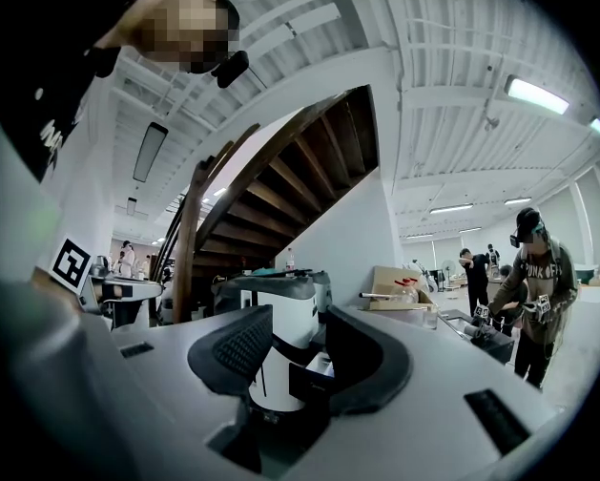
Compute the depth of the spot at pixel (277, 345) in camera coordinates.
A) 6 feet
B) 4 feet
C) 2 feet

C) 2 feet

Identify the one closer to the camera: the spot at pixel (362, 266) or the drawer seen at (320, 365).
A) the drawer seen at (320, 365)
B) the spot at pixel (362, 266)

A) the drawer seen at (320, 365)

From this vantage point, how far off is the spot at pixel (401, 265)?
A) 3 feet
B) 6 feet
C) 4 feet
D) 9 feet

B) 6 feet

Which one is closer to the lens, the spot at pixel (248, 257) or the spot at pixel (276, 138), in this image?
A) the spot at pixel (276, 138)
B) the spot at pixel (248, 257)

A) the spot at pixel (276, 138)

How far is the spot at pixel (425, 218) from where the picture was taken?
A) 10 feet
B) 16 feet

A) 10 feet

